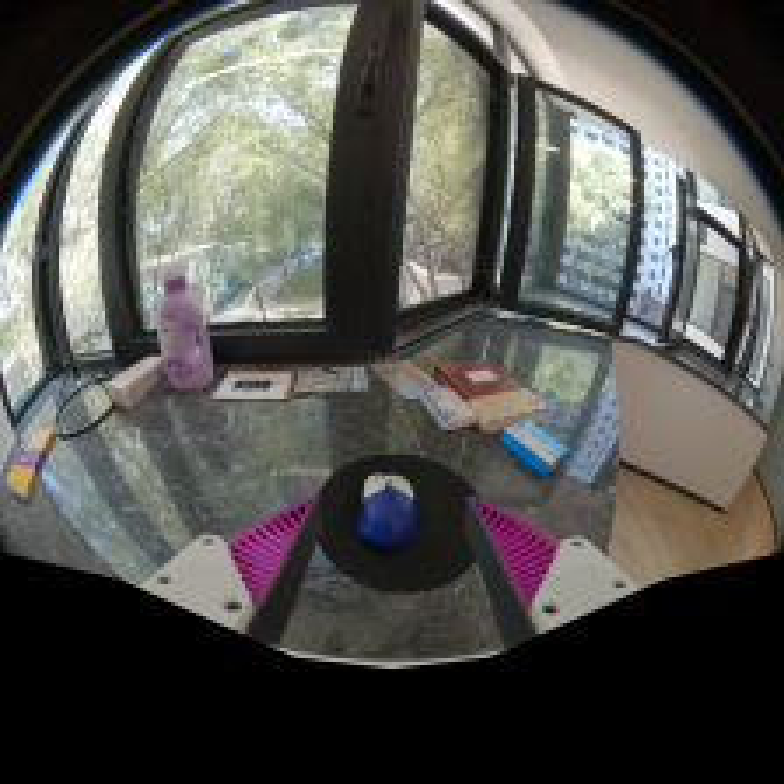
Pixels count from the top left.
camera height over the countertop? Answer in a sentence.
The lens's height over the countertop is 32.1 centimeters.
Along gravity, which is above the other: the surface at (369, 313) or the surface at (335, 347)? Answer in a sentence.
The one that's higher is the surface at (369, 313).
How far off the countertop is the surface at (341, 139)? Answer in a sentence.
The surface at (341, 139) is 48.9 centimeters above the countertop.
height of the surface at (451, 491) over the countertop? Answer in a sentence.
The surface at (451, 491) is 0.0 centimeters above the countertop.
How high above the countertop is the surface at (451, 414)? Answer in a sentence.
The surface at (451, 414) is 2.0 centimeters above the countertop.
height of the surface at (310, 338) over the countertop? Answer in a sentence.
Measured up from the countertop, the surface at (310, 338) is at 6.6 centimeters.
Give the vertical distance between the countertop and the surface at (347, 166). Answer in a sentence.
The surface at (347, 166) is 43.1 centimeters above the countertop.
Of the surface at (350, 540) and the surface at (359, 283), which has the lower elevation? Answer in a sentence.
The one that's lower is the surface at (350, 540).
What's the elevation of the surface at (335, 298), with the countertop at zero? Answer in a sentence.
The surface at (335, 298) is 15.7 centimeters above the countertop.
